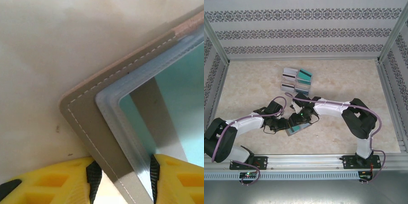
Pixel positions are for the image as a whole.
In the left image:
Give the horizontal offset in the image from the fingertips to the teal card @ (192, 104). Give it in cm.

Right 3.5cm

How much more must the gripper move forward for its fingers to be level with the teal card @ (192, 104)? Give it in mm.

11mm

